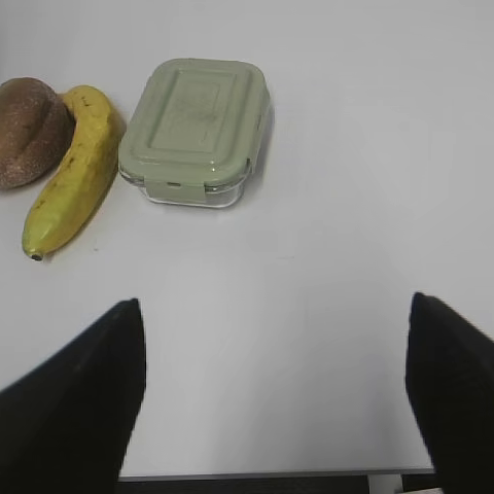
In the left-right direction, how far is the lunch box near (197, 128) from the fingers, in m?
0.057 metres left
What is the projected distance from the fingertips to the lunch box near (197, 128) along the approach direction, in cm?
30.1 centimetres
